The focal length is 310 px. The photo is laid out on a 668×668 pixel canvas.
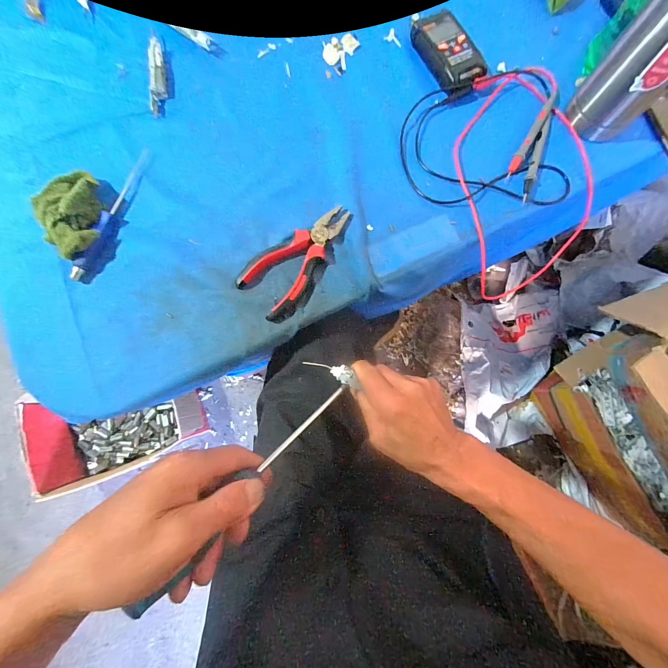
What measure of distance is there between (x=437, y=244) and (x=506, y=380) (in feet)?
2.33

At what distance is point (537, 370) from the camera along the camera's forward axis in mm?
932

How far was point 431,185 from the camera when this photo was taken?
0.40m

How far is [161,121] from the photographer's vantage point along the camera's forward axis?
435 millimetres

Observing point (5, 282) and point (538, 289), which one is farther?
point (538, 289)

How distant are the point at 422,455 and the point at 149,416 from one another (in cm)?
91.4

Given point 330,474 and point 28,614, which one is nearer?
point 28,614

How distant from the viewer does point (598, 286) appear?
2.729 ft

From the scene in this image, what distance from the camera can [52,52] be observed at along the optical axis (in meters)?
0.46

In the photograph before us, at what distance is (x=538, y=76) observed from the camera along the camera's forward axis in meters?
0.41

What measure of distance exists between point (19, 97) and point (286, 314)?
0.50 metres

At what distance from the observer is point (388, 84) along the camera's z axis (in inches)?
16.92

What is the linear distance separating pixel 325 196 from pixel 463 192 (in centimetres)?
17.2

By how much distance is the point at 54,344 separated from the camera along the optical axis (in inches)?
14.53

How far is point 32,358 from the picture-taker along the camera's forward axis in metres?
0.37

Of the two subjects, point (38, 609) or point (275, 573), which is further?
point (275, 573)

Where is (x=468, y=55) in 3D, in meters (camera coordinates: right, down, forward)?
(0.176, -0.365, 0.411)

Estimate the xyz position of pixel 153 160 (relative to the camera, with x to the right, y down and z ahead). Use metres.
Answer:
(-0.243, -0.235, 0.424)

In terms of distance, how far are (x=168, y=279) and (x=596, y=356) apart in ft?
3.08

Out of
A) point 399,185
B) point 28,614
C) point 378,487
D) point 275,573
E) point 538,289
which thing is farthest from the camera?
point 538,289

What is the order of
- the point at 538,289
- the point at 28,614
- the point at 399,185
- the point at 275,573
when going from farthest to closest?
the point at 538,289
the point at 399,185
the point at 275,573
the point at 28,614

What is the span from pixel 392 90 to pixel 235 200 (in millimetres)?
262

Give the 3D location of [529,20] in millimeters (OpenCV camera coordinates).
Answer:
(289, -463, 463)
